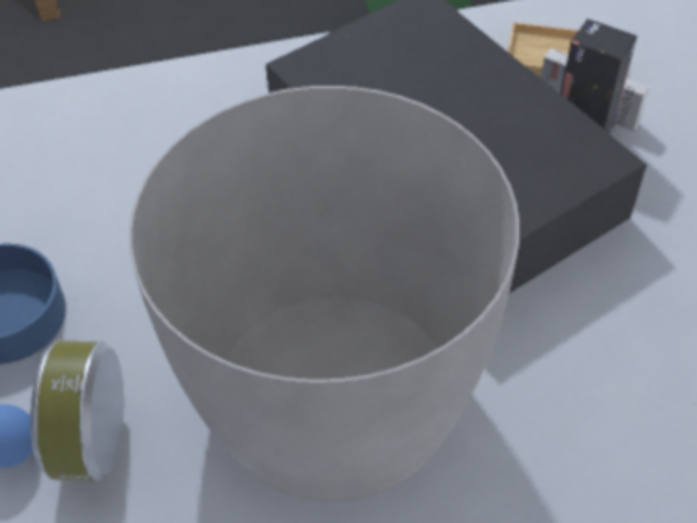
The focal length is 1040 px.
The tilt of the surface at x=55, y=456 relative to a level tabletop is 71°.
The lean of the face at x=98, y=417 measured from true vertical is 1°.
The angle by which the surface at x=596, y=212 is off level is 90°.
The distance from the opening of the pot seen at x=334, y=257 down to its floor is 172 millimeters.
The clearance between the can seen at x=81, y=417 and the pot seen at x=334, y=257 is 41 millimeters.
